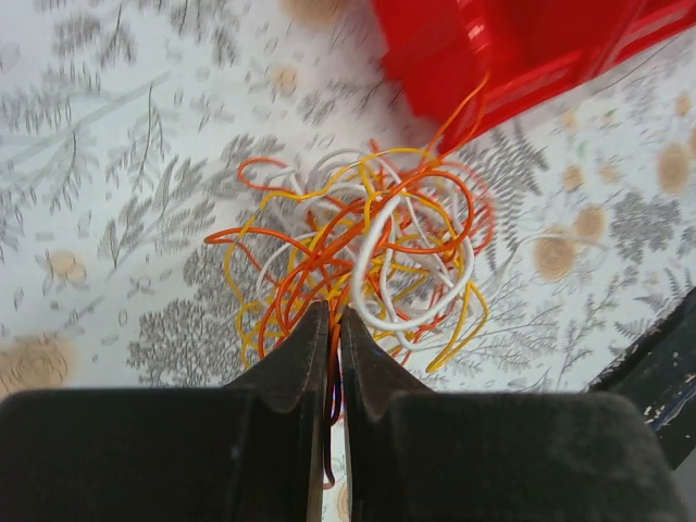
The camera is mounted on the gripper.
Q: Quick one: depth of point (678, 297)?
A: Around 37.1 centimeters.
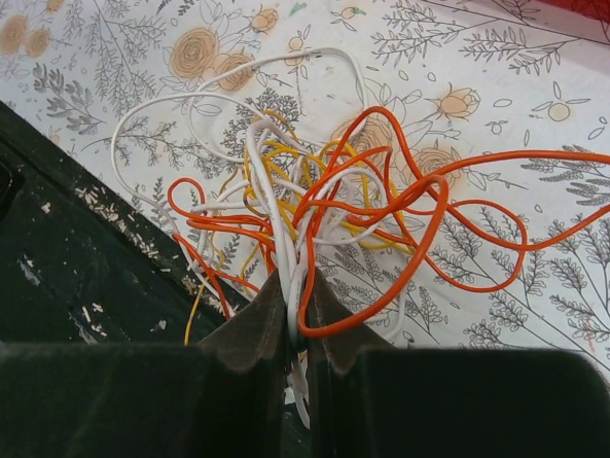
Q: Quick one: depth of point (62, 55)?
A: Around 33.5 centimeters.
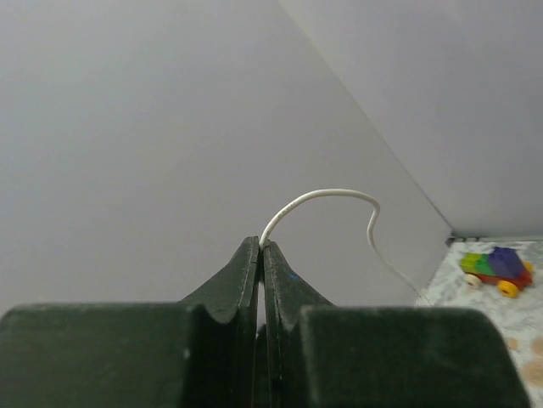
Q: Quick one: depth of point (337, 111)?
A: Around 67.4 centimeters.
